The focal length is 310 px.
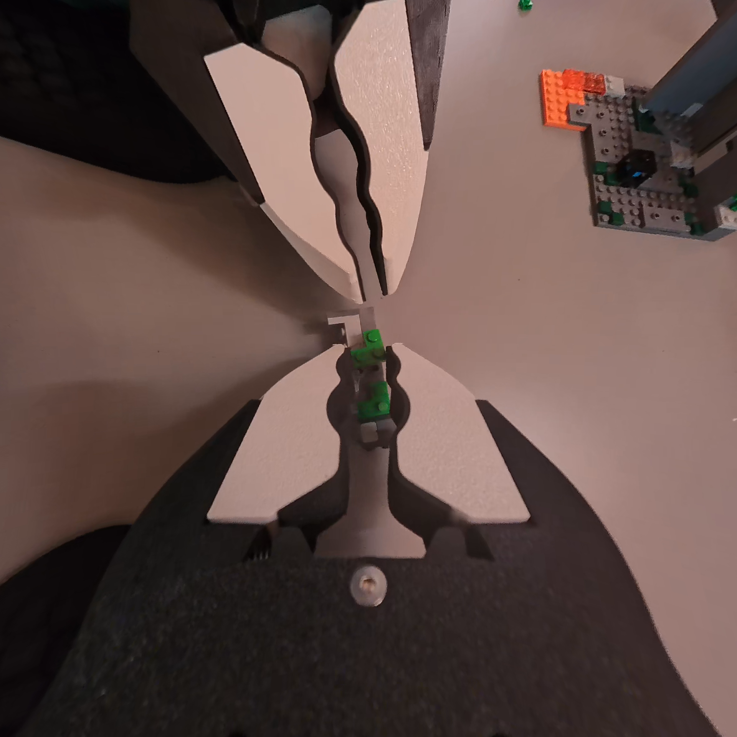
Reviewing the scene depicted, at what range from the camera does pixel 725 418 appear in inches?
7.86

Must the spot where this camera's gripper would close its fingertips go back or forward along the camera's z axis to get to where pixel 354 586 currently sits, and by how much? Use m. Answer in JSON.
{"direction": "back", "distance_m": 0.094}

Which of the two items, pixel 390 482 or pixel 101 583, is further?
pixel 390 482

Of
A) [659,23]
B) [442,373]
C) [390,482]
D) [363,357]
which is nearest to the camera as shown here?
[390,482]

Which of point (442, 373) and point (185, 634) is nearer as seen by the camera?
point (185, 634)

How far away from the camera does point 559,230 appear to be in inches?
8.39

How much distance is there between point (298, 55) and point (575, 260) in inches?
7.74

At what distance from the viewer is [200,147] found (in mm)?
177

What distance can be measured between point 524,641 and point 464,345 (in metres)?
0.158

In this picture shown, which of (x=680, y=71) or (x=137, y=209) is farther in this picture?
(x=680, y=71)

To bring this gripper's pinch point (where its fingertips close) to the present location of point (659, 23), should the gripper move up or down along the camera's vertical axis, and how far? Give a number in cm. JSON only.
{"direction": "up", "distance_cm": 29.1}

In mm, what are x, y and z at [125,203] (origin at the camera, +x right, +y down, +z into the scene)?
(-141, -96, 179)

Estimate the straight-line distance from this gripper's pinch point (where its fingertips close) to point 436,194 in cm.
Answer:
13.3

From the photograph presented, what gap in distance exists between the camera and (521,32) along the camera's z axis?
0.246 m

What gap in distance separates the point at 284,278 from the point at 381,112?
0.327 feet

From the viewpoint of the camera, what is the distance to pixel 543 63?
0.243m

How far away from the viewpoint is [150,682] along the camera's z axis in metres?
0.040

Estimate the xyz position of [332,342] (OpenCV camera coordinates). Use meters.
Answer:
(-0.021, -0.015, 0.179)

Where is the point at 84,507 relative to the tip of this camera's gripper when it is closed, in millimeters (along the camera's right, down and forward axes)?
(-136, 75, 4)

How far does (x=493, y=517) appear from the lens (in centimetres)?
6.3

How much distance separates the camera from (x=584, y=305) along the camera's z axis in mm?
204

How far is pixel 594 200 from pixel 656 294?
79mm

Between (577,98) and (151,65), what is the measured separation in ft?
0.946

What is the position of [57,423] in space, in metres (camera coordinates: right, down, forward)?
(-0.154, 0.027, 0.153)

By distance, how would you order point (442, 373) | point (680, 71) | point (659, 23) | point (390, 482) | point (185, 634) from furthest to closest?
point (659, 23), point (680, 71), point (442, 373), point (390, 482), point (185, 634)

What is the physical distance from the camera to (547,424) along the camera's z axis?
0.184m
